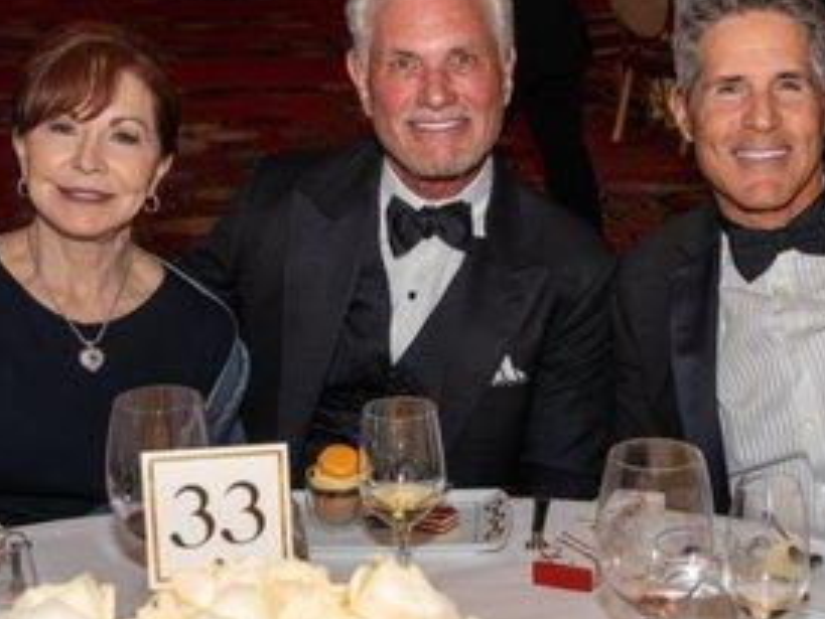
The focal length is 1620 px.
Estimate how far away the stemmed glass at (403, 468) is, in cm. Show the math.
Opposite edges: (399, 395), (404, 561)
Physical span ≈ 18.0 cm
Apparent span = sqrt((404 - 399)^2 + (561 - 395)^2) = 166 px
Distance = focal length * physical span / apparent span = 1620 * 18.0 / 166 = 175.7 cm
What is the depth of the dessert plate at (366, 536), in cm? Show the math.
Opposite edges: (299, 525), (514, 523)
Physical span ≈ 25.1 cm
Apparent span = sqrt((514 - 299)^2 + (525 - 523)^2) = 215 px
Distance = focal length * physical span / apparent span = 1620 * 25.1 / 215 = 189.1 cm
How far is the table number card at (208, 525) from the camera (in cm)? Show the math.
Opposite edges: (142, 518), (294, 518)
Physical span ≈ 15.0 cm
Apparent span = 294 - 142 = 152 px
Distance = focal length * physical span / apparent span = 1620 * 15.0 / 152 = 159.9 cm
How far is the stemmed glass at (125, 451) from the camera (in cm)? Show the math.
Opposite edges: (195, 390), (112, 512)
Physical span ≈ 15.8 cm
Apparent span = sqrt((195 - 112)^2 + (512 - 390)^2) = 148 px
Distance = focal length * physical span / apparent span = 1620 * 15.8 / 148 = 172.9 cm
